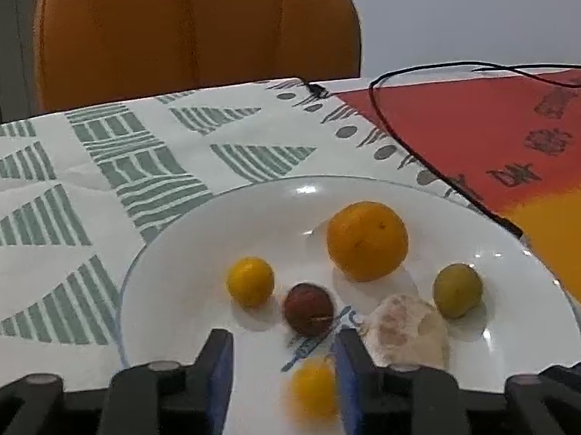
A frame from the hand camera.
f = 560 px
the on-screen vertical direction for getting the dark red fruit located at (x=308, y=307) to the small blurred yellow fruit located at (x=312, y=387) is down
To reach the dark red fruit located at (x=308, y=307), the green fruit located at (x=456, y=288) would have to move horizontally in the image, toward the left.
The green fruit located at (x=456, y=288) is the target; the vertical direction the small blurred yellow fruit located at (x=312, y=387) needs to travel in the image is up.
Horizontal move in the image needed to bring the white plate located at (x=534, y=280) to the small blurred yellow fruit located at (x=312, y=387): left.
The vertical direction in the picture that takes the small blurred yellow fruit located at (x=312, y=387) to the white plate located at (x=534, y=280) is up.
